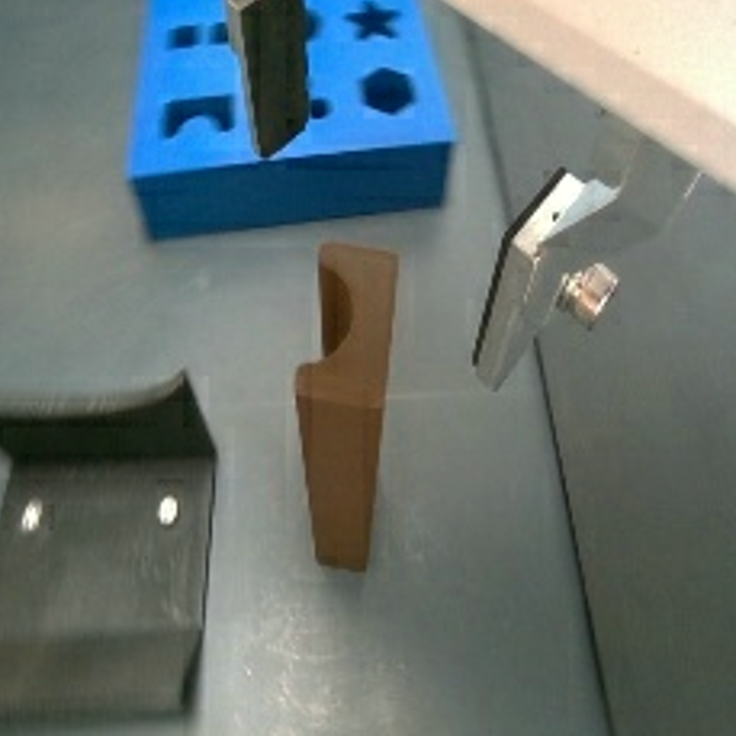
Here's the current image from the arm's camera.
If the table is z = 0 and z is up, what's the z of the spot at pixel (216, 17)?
4.9 cm.
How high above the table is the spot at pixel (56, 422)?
4.9 cm.
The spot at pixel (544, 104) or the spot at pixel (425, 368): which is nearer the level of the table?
The spot at pixel (425, 368).
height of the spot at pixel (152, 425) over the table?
4.2 cm.
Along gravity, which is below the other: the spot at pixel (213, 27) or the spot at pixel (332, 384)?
The spot at pixel (213, 27).
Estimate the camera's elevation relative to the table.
28.7 cm.
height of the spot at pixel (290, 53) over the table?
20.7 cm.
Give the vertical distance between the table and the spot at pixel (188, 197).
3.0 cm.
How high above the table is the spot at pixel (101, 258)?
0.0 cm.
